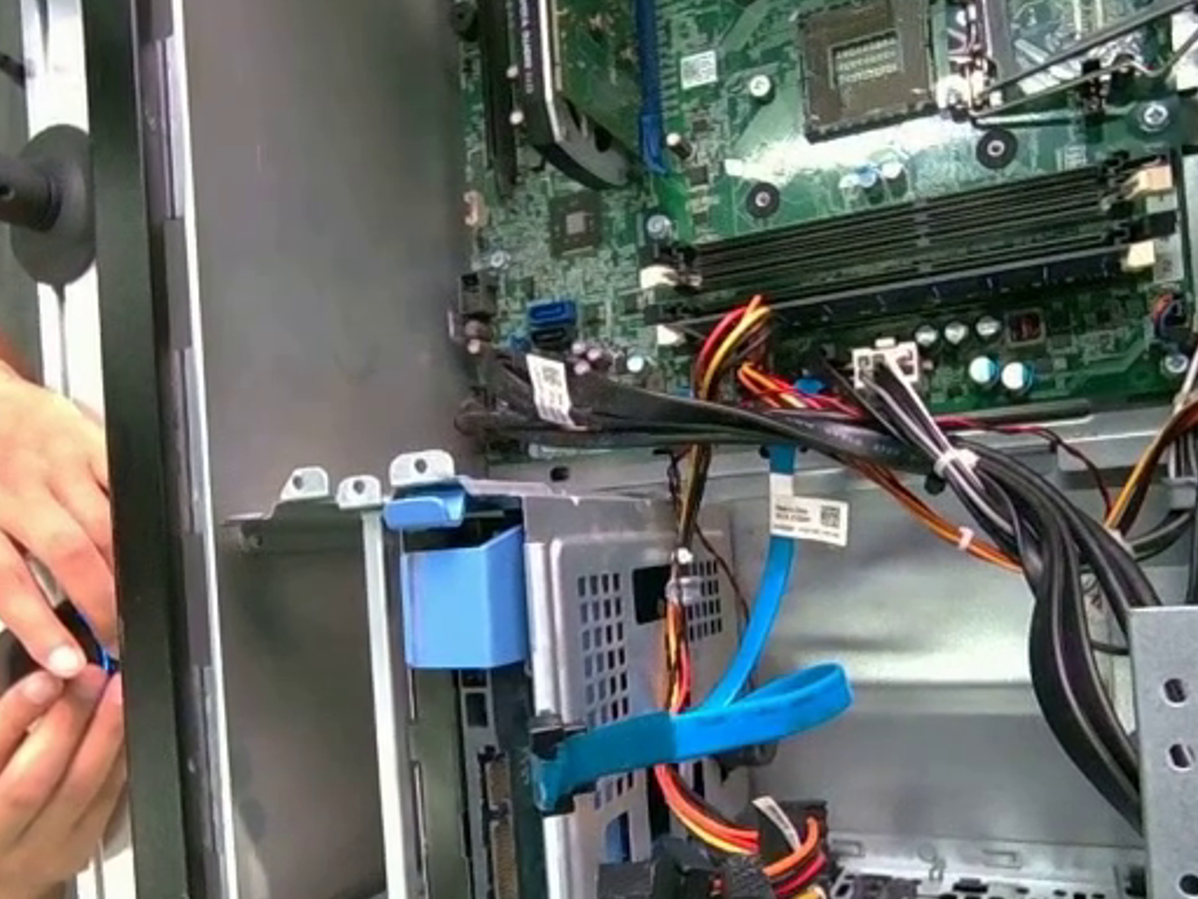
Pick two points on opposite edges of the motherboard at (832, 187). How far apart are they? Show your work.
Real span ~ 24.6 cm
Edge pixels: (466, 187), (1180, 187)
Span in the image = 1180 - 466 = 714 px
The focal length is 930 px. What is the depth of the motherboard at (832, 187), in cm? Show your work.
Distance from the camera = focal length * real span / span in the image = 930 * 24.6 / 714 = 32.0 cm
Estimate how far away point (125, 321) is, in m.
0.221
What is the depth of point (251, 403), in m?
0.261
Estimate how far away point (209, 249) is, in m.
0.251
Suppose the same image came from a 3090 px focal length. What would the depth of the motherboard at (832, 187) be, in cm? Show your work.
Distance from the camera = focal length * real span / span in the image = 3090 * 24.6 / 714 = 106.5 cm
